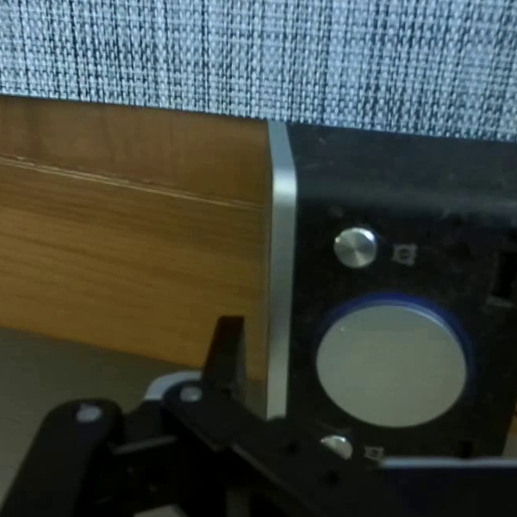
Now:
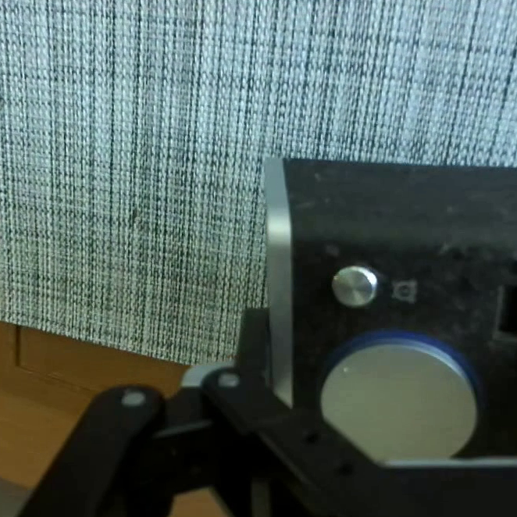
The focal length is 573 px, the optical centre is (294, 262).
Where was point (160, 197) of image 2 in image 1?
out of view
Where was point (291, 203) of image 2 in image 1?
moved
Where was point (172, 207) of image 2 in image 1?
out of view
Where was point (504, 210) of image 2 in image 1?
moved
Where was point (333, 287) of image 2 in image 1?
moved
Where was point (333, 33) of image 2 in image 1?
out of view
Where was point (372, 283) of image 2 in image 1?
moved
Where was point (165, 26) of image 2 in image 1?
out of view
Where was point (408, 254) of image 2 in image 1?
moved
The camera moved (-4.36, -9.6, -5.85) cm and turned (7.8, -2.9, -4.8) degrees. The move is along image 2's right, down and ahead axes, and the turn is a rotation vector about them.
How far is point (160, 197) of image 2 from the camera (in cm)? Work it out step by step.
Match in image 1: out of view, so can't triangulate
Depth by eye ~ 24.9 cm
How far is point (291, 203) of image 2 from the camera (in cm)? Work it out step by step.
Match in image 1: it moved, so can't triangulate
Depth by eye ~ 14.3 cm
